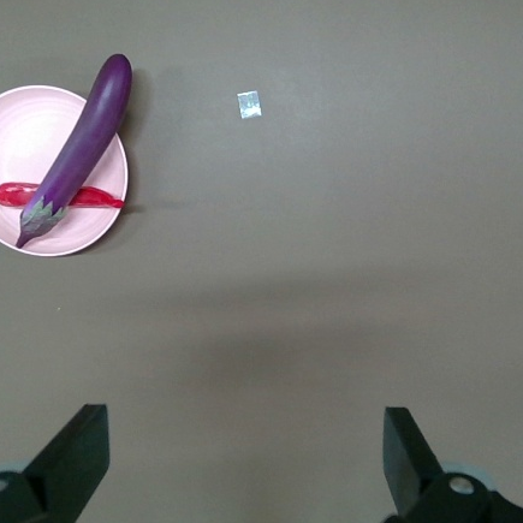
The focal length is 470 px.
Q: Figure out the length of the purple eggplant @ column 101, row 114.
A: 23.2 centimeters, roughly.
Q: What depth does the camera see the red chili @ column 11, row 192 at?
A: The red chili @ column 11, row 192 sits about 53.5 centimeters away.
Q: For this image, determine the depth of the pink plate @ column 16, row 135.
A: Roughly 55.2 centimeters.
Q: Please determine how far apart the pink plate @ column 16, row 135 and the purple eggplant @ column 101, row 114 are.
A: My estimate is 13.3 centimeters.
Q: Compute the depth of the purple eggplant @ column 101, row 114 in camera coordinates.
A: Looks like 50.0 centimeters.
